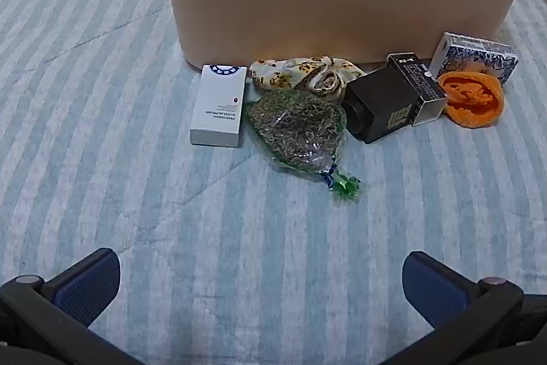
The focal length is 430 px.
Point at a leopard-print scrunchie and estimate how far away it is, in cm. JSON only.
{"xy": [306, 72], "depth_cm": 26.1}
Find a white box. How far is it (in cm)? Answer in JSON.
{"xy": [218, 113], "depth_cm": 27.4}
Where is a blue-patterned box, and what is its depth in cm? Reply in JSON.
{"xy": [476, 57], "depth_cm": 29.3}
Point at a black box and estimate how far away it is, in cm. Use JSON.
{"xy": [384, 109], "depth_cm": 26.7}
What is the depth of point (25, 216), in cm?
24.0
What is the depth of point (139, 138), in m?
0.28
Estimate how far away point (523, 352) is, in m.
0.06
